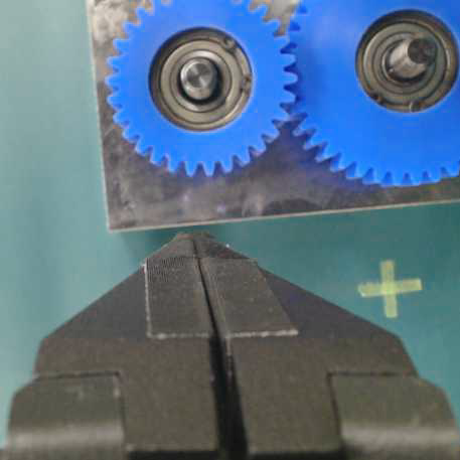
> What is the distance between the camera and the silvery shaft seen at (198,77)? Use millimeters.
Estimated at 207 mm.
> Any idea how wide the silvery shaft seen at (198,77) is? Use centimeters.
About 1.2 cm across.
